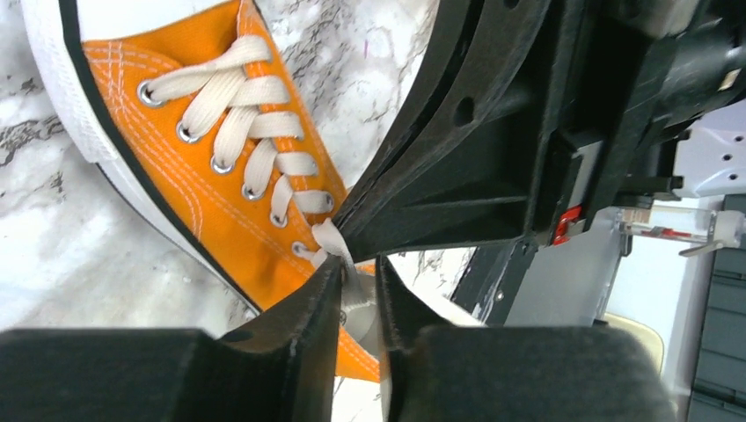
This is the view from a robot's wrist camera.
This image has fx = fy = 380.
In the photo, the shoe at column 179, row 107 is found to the left of the gripper.
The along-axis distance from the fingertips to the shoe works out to 0.04 m.
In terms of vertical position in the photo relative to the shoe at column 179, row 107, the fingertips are further down.
